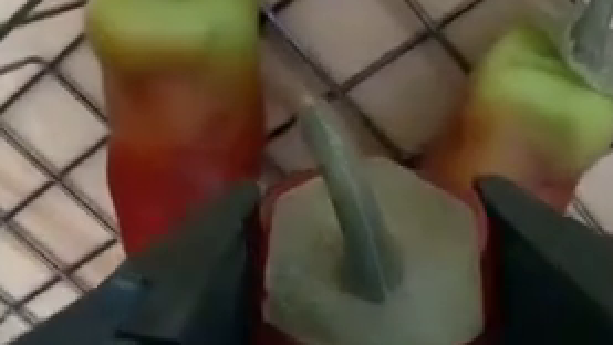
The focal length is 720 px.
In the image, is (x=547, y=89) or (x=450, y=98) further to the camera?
(x=450, y=98)

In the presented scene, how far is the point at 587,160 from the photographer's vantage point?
147mm

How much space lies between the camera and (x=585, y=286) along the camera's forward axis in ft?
0.247

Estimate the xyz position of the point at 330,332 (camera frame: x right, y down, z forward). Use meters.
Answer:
(0.003, 0.019, 0.088)

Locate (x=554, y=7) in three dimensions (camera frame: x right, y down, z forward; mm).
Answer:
(58, -38, 163)

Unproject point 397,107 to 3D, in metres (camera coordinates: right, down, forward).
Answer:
(0.024, -0.017, 0.188)

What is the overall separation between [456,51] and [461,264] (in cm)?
9.5

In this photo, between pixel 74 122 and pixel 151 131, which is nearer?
pixel 151 131

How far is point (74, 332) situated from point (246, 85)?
105 mm

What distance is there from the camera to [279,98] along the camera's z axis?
0.194 m

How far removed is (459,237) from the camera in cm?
9.3

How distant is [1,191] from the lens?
239 millimetres

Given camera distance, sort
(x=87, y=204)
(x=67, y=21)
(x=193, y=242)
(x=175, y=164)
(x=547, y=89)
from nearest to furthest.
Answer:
1. (x=193, y=242)
2. (x=547, y=89)
3. (x=175, y=164)
4. (x=67, y=21)
5. (x=87, y=204)

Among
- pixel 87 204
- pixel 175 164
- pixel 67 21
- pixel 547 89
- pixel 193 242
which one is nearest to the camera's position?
pixel 193 242

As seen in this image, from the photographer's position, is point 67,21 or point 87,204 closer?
point 67,21

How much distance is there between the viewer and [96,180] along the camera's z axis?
22.7 cm

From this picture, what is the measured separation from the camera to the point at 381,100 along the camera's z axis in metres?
0.188

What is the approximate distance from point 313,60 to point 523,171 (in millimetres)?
63

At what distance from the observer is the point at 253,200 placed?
0.095 meters

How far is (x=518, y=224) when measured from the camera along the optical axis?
9.0cm

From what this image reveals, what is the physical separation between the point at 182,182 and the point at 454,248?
8.8 cm
